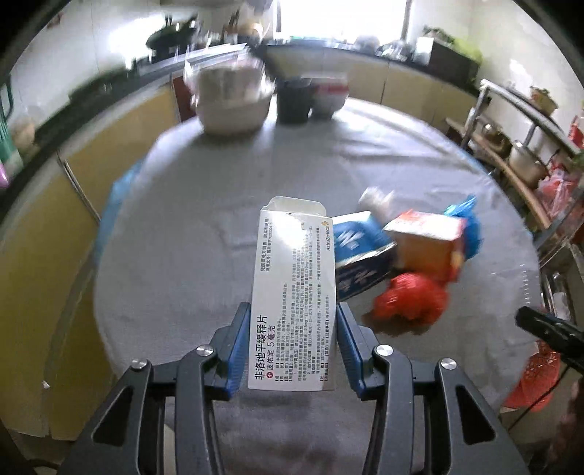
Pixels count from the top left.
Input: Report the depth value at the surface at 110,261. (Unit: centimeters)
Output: roughly 22.8 centimeters
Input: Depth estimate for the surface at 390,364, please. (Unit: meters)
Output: roughly 0.068 meters
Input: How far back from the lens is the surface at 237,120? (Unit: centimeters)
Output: roughly 37.6 centimeters
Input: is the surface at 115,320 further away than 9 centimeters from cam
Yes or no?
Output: yes
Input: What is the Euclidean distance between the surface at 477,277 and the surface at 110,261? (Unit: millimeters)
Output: roughly 504 millimeters
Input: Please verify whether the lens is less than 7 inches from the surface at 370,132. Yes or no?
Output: no
